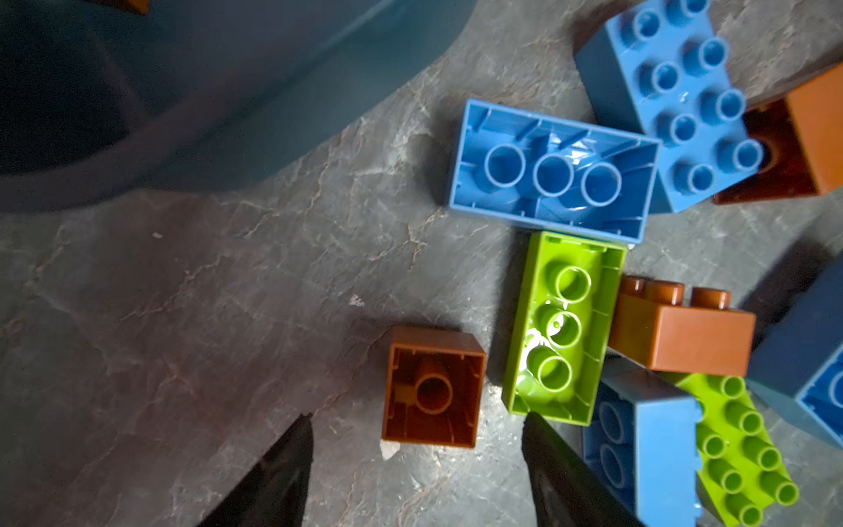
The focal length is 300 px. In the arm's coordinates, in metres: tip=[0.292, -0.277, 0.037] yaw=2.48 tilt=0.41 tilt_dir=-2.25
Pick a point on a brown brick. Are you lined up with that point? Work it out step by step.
Brown brick: at (434, 388)
Where the gripper would land: (415, 419)
Gap right in the picture ≈ 0.006 m
Gap up in the picture ≈ 0.009 m
Picture right, in the arm's axes = (cos(yaw), sin(yaw)) = (cos(2.48), sin(2.48)) = (-0.789, 0.614)
Picture up, in the arm's axes = (-sin(yaw), cos(yaw)) = (-0.614, -0.789)
Move = gap right · picture right + gap up · picture up = 0.006 · (-0.789, 0.614) + 0.009 · (-0.614, -0.789) = (-0.010, -0.003) m
Goal = tip + move = (0.292, -0.277) + (-0.010, -0.003) = (0.282, -0.280) m
Distance to move = √((-0.010)² + (-0.003)²) = 0.010 m
Lined up (within 0.02 m)? 0.010 < 0.02, so yes
